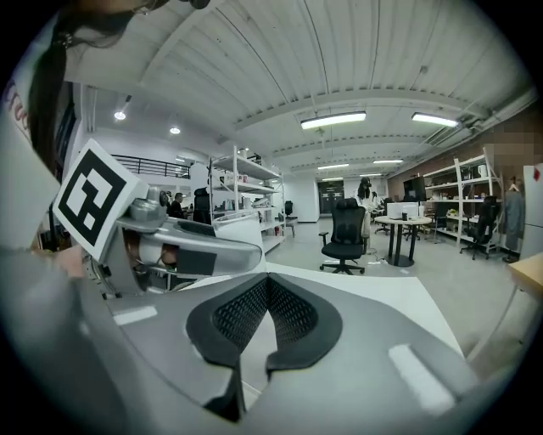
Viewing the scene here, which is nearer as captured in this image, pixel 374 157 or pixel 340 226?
pixel 340 226

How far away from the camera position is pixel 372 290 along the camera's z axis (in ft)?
0.749

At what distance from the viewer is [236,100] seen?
1.286 meters

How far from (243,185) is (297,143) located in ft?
6.322

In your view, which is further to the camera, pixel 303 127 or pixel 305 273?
pixel 303 127

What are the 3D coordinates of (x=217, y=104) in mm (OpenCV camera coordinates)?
(-708, -1450, 1288)

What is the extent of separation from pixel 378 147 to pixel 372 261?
283.0 cm

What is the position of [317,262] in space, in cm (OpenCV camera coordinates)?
(65.2, 67.0, 169.5)

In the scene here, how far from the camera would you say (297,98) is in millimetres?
1291

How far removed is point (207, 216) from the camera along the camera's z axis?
1.557m

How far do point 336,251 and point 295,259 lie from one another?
84.9cm

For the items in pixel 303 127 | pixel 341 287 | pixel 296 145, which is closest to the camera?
pixel 341 287

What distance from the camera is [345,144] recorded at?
2332 mm

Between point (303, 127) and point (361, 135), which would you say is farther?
point (361, 135)

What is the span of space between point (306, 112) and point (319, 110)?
19.1 cm

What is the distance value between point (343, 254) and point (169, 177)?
6403mm

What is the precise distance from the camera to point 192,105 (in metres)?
1.142

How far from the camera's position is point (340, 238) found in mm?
1329

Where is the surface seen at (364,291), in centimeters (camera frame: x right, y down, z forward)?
(21.4, 17.8, 23.1)

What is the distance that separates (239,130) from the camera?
1.738 metres

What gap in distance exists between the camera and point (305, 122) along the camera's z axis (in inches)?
57.92

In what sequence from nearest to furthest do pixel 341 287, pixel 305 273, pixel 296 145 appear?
1. pixel 341 287
2. pixel 305 273
3. pixel 296 145

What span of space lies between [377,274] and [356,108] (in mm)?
2198
